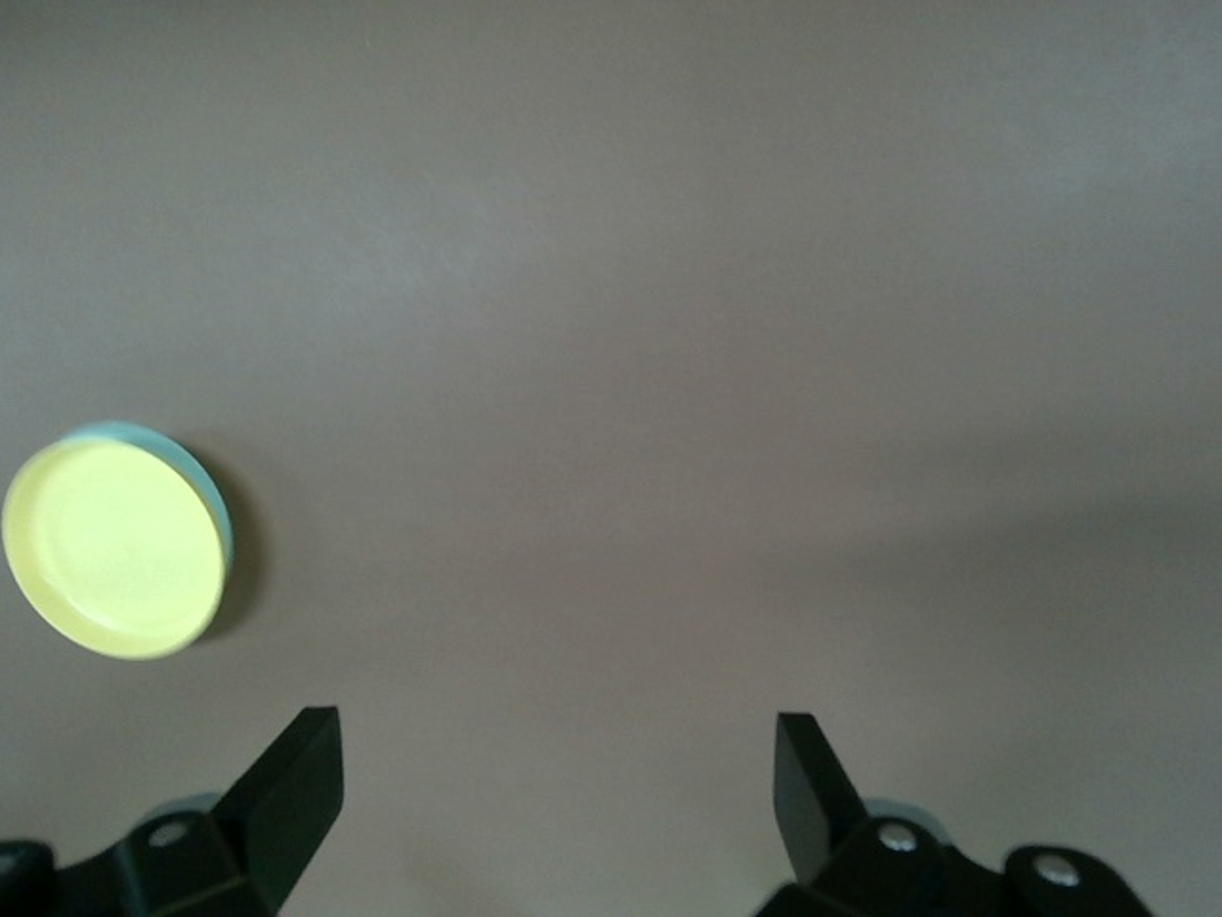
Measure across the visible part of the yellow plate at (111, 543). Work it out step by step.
Actual span ≈ 19.2 cm
Edges: (28, 462), (200, 633)
Apparent span = √((200 - 28)² + (633 - 462)²) = 243 px
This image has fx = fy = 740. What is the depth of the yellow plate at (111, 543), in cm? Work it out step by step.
Depth = focal length × actual span / apparent span = 740 × 19.2 / 243 = 58.5 cm
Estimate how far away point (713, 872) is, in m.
0.632
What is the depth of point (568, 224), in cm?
53.4
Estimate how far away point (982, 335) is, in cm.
52.0
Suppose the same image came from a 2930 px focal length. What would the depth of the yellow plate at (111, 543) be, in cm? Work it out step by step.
Depth = focal length × actual span / apparent span = 2930 × 19.2 / 243 = 231.5 cm
